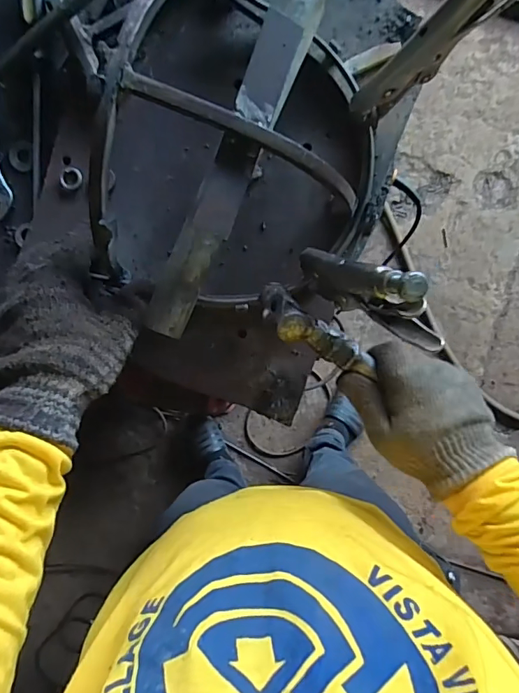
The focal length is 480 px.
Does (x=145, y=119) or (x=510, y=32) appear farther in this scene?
(x=510, y=32)

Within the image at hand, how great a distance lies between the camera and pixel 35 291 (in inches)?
13.64

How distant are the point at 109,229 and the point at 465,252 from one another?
1.10 meters

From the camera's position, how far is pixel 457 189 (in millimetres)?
1231

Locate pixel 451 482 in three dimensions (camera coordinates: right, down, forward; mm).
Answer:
(149, 107, 369)

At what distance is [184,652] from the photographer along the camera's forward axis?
0.689 ft

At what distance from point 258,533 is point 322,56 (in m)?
0.37

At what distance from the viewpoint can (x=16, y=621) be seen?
0.906 ft

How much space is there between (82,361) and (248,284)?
153mm

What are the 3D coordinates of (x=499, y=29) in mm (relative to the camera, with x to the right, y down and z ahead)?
(569, -749, 1198)

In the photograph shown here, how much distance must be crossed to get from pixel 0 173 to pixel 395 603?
47.2 centimetres

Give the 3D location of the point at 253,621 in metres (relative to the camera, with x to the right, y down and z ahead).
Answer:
(-0.003, 0.138, 0.231)

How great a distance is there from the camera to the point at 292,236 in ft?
1.36

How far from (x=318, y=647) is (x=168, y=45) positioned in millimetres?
458

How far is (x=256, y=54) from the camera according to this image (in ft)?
1.04

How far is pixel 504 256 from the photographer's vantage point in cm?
122.3

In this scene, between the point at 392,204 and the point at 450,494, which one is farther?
the point at 392,204

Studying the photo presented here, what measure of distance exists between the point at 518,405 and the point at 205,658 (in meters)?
1.24

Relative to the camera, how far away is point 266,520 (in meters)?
0.31

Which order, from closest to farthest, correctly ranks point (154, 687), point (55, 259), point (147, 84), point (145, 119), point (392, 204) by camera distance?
point (154, 687), point (147, 84), point (55, 259), point (145, 119), point (392, 204)

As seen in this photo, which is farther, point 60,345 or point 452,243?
point 452,243

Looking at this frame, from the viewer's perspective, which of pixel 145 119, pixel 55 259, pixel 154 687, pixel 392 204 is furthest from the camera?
pixel 392 204

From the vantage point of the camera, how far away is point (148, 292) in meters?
0.37
